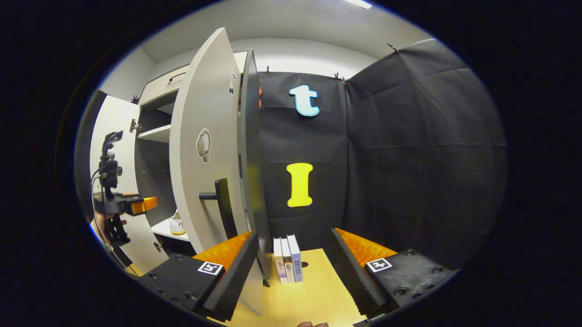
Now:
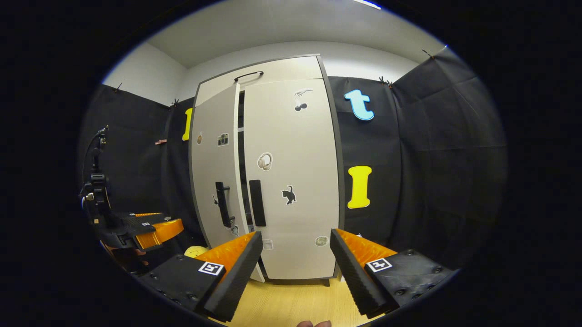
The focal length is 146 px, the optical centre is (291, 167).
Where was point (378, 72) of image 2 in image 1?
[335, 69]
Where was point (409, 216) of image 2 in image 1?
[358, 215]
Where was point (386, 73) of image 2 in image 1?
[344, 70]
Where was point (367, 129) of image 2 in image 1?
[311, 125]
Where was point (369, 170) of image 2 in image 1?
[310, 167]
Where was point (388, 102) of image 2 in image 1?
[339, 98]
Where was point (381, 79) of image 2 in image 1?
[336, 75]
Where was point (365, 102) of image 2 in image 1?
[312, 98]
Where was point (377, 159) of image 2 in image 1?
[320, 156]
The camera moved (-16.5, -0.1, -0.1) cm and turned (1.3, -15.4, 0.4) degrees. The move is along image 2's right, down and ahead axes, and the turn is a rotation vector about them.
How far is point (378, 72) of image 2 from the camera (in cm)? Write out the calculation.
Match in image 1: (335, 69)
Lens distortion: too large to triangulate
Depth ≈ 92.7 cm
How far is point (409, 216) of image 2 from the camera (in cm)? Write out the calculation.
Match in image 1: (358, 215)
Lens distortion: too large to triangulate
Depth ≈ 79.5 cm
